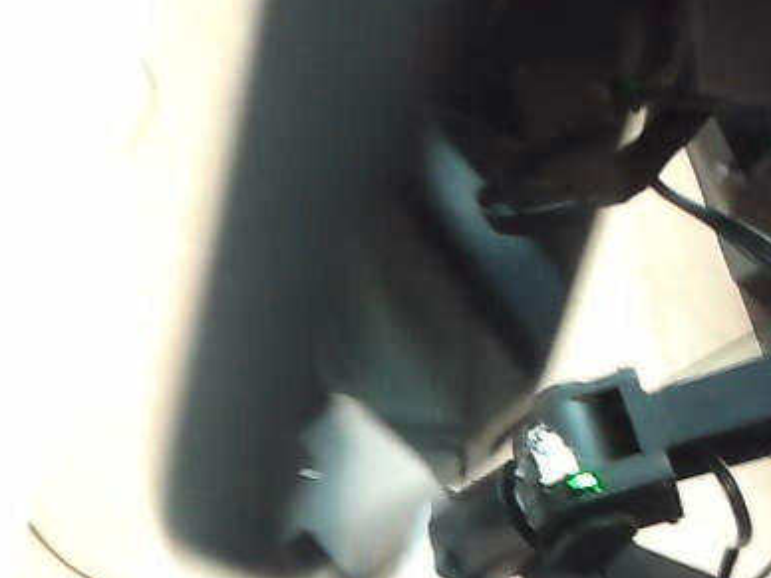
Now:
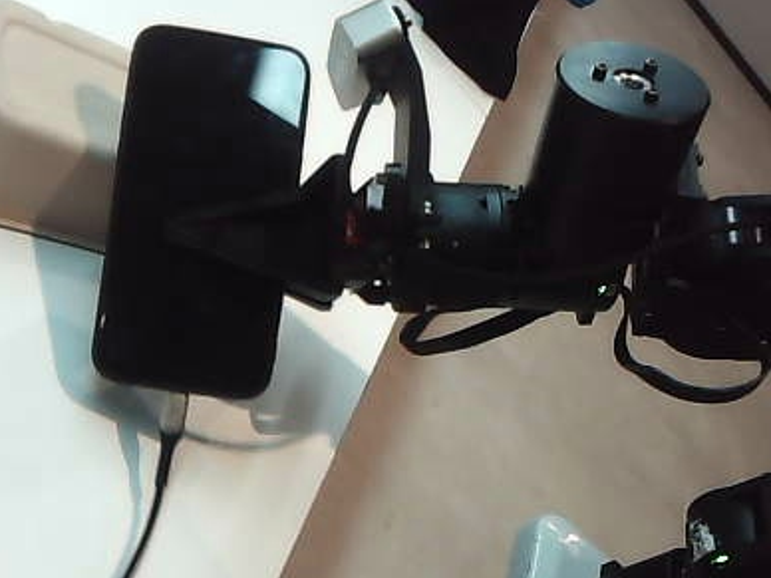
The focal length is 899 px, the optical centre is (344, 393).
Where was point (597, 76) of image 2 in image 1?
moved
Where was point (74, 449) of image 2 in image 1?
out of view
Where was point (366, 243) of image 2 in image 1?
moved
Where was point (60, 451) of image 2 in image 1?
out of view
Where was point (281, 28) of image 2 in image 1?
out of view
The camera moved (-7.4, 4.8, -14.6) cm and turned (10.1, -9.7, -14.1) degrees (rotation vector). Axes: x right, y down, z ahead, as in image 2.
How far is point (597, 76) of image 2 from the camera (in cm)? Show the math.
In image 1: it moved, so can't triangulate
Depth by eye ≈ 35.0 cm
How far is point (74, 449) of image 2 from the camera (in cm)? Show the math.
In image 1: out of view, so can't triangulate
Depth by eye ≈ 41.3 cm
